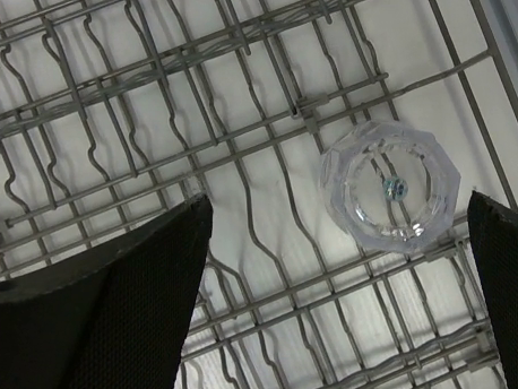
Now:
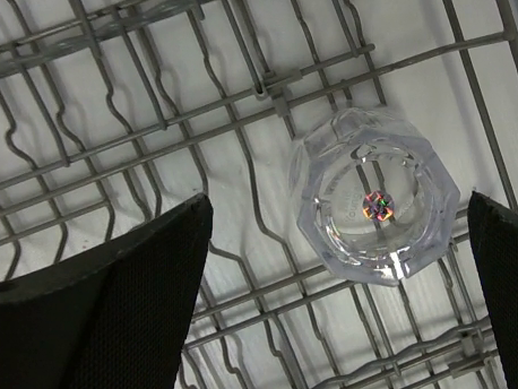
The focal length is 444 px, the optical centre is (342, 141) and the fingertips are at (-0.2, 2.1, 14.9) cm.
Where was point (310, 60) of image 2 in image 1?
[335, 87]
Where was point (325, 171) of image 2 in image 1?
[351, 158]
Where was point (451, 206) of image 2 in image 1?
[453, 193]
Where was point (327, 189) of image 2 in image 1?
[353, 175]
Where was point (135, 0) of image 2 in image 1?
[194, 42]
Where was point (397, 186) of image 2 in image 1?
[408, 173]
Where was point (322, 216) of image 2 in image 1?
[350, 198]
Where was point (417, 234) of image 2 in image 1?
[427, 213]
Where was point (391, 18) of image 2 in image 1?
[401, 52]
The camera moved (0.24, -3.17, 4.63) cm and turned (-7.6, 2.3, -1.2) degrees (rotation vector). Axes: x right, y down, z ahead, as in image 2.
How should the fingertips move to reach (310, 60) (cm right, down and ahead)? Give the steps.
Same point in image 1: (335, 87)
Lens distortion: small
Without the rotation = (335, 87) rotated by (7.6, -2.3, 1.2) degrees = (319, 25)
Shift in y = 25 - 60 = -35 px
Pixels from centre = 25 - 141 = -116 px
Depth = (focal length * move down - pixels from centre * move ahead) / shift = (444 * (-3.17) - (-116) * 4.63) / (-35) = (-1407.48 - (-537.08)) / (-35) = -870.4 / (-35) = 24.9 cm
Right of the camera = (x - centre x) * depth / focal length = (310 - 342) * 24.9 / 444 = -1.8 cm
Down from the camera = (y - centre y) * depth / focal length = (60 - 141) * 24.9 / 444 = -4.5 cm
Offset = (right, down, depth) - fingertips = (-1.8, -4.5, 24.9) - (-0.2, 2.1, 14.9) = (-1.6, -6.6, 10.0) cm
Between the fingers? no
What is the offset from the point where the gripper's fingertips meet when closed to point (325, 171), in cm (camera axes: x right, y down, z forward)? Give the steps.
Same point in image 1: (351, 158)
Lens distortion: small
Without the rotation = (351, 158) rotated by (7.6, -2.3, 1.2) degrees = (333, 99)
Shift in y = 99 - 171 = -72 px
Pixels from centre = 99 - 141 = -42 px
Depth = (focal length * move down - pixels from centre * move ahead) / shift = (444 * (-3.17) - (-42) * 4.63) / (-72) = (-1407.48 - (-194.46)) / (-72) = -1213.02 / (-72) = 16.8 cm
Right of the camera = (x - centre x) * depth / focal length = (325 - 342) * 16.8 / 444 = -0.6 cm
Down from the camera = (y - centre y) * depth / focal length = (171 - 141) * 16.8 / 444 = 1.1 cm
Offset = (right, down, depth) - fingertips = (-0.6, 1.1, 16.8) - (-0.2, 2.1, 14.9) = (-0.4, -1.0, 1.9) cm
Between the fingers? no
